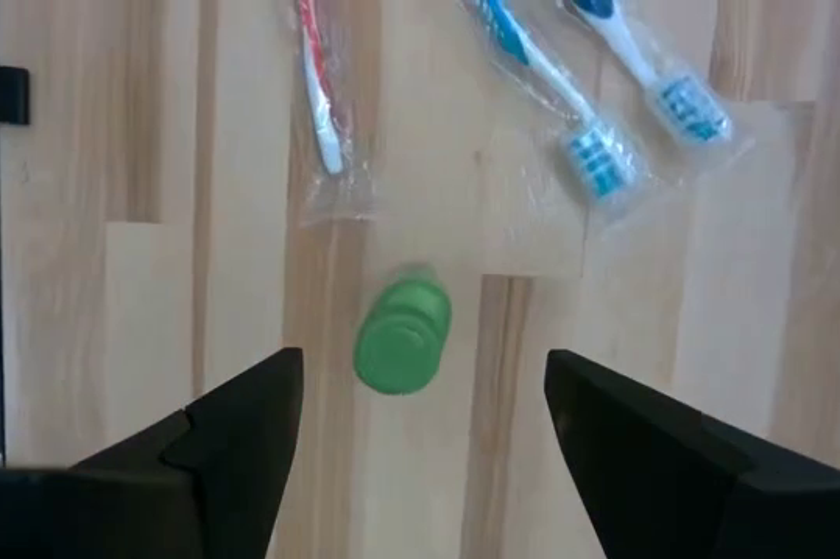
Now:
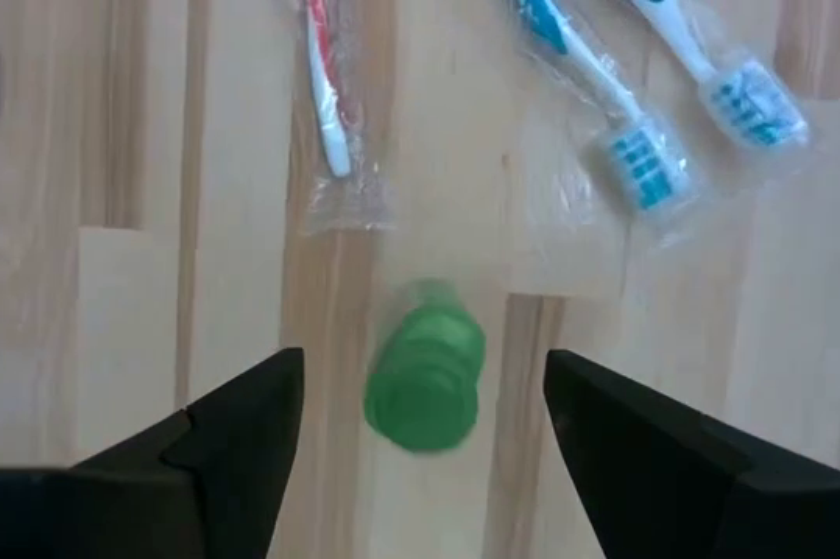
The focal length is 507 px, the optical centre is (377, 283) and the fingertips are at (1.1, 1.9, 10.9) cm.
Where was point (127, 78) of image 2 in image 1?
[145, 90]
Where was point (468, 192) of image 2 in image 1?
[446, 185]
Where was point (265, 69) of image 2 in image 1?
[267, 81]
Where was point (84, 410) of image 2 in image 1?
[114, 392]
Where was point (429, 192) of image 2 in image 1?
[412, 186]
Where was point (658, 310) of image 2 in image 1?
[613, 288]
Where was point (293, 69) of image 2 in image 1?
[291, 81]
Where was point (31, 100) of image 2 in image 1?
[62, 110]
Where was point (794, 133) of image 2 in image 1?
[722, 131]
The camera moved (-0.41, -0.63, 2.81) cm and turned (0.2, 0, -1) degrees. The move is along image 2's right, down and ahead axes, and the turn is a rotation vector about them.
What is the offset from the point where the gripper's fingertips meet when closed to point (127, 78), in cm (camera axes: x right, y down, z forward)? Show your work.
Match in image 1: (145, 90)
Lens distortion: small
With the camera's turn undone = (145, 90) rotated by (-0.2, 0, 1) degrees = (149, 88)
Disparity in x = 149 - 127 = 22 px
Pixels from centre = 149 - 377 = -228 px
Depth = (focal length * move right - pixels from centre * move ahead) / disparity = (507 * (-0.41) - (-228) * 2.81) / 22 = (-207.87 - (-640.68)) / 22 = 432.81 / 22 = 19.7 cm
Right of the camera: about -9.9 cm
Down from the camera: about -8.0 cm
Offset = (right, down, depth) - fingertips = (-9.9, -8.0, 19.7) - (1.1, 1.9, 10.9) = (-11.0, -9.9, 8.8) cm
Would closing now pinch that exact spot? no
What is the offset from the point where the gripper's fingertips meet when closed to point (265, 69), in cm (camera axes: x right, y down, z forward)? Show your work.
Match in image 1: (267, 81)
Lens distortion: small, but the parallax is too slight for a reliable depth
Depth: about 19.3 cm
Right of the camera = (x - centre x) * depth / focal length = (265 - 377) * 19.3 / 507 = -4.3 cm
Down from the camera = (y - centre y) * depth / focal length = (69 - 283) * 19.3 / 507 = -8.1 cm
Offset = (right, down, depth) - fingertips = (-4.3, -8.1, 19.3) - (1.1, 1.9, 10.9) = (-5.4, -10.0, 8.4) cm
Would closing now pinch that exact spot? no
